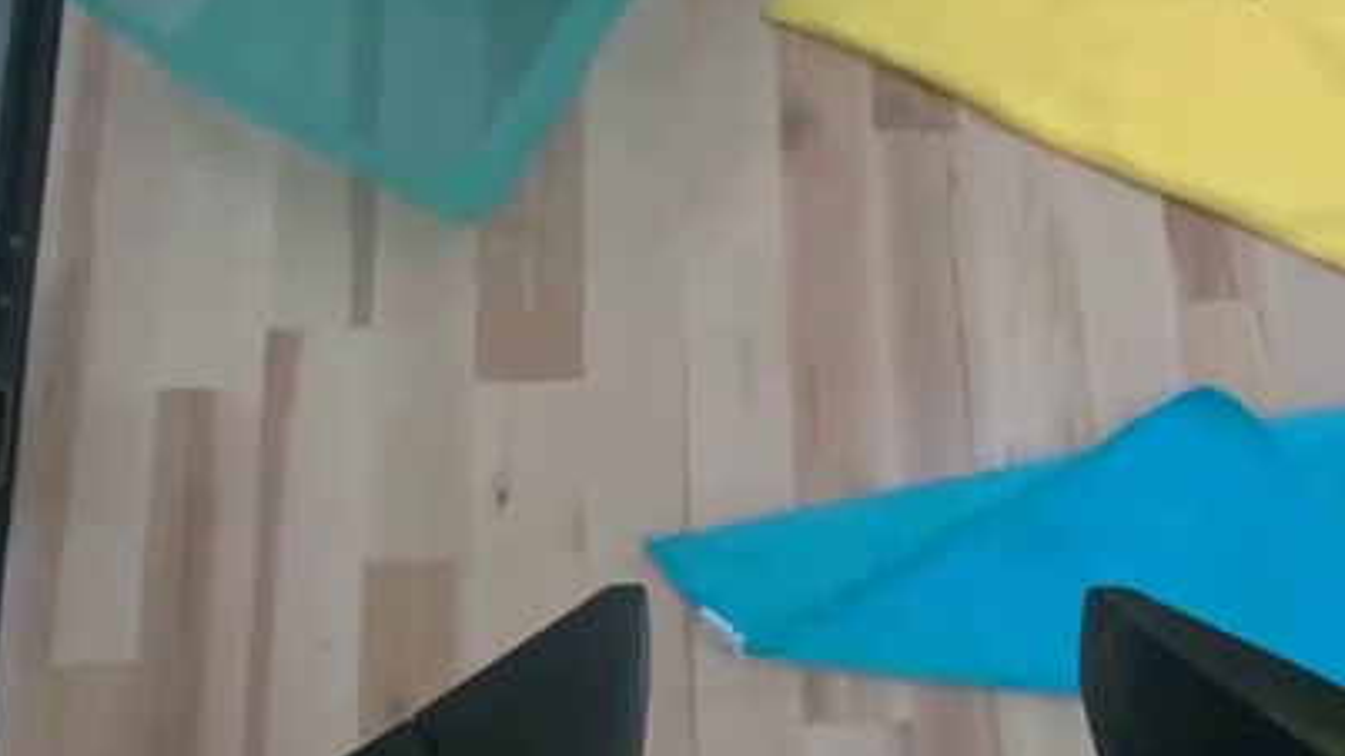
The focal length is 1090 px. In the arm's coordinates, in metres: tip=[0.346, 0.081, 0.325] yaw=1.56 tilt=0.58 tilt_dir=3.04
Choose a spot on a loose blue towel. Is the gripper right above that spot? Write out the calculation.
Loose blue towel: pixel (1263, 553)
Spot straight below the gripper: (737, 665)
Error right in the picture ≈ 0.221 m
Error up in the picture ≈ 0.045 m
Picture right, in the arm's axes = (cos(yaw), sin(yaw)) = (cos(1.56), sin(1.56)) = (0.011, 1.000)
Picture up, in the arm's axes = (-sin(yaw), cos(yaw)) = (-1.000, 0.011)
Move = error right · picture right + error up · picture up = 0.221 · (0.011, 1.000) + 0.045 · (-1.000, 0.011) = (-0.043, 0.221) m
Target = tip + move = (0.346, 0.081) + (-0.043, 0.221) = (0.303, 0.302) m
Distance to move = √((-0.043)² + 0.221²) = 0.225 m
Lined up (within 0.02 m)? 0.225 ≥ 0.02, so no
